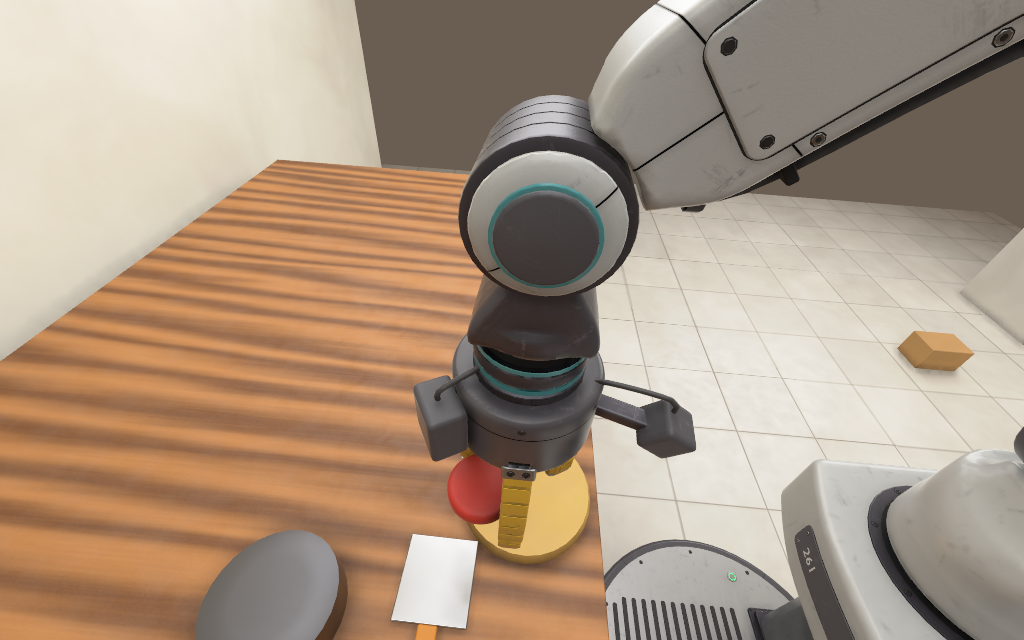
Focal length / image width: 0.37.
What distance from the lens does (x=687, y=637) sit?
868 millimetres

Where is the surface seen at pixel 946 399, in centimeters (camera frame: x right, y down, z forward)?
(185.9, 34.0, 173.6)

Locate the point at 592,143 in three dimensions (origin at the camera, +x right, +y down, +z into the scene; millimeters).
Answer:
(25, -56, 128)

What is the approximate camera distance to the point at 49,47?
646 mm

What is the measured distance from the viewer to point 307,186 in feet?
3.33

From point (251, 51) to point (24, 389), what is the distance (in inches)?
39.09

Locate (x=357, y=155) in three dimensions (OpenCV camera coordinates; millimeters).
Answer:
(-687, -732, 1804)

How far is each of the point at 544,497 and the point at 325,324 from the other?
435 mm

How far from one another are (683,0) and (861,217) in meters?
3.94

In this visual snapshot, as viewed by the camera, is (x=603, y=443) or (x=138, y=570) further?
(x=603, y=443)

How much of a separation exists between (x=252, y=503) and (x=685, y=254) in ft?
8.36

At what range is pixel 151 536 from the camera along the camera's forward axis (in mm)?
409

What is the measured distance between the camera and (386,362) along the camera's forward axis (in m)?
0.60

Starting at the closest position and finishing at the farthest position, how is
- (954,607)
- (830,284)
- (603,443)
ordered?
(954,607) → (603,443) → (830,284)

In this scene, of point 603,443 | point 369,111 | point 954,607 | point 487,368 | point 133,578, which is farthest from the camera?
point 369,111

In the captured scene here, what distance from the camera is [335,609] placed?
349mm

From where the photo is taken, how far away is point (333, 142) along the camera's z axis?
158.0cm

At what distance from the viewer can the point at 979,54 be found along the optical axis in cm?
10.5

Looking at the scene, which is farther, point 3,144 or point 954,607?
point 3,144

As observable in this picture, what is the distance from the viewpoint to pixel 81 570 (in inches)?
15.13

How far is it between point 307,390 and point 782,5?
0.59 m

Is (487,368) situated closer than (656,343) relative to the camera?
Yes

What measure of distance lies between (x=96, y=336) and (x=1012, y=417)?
2925 millimetres
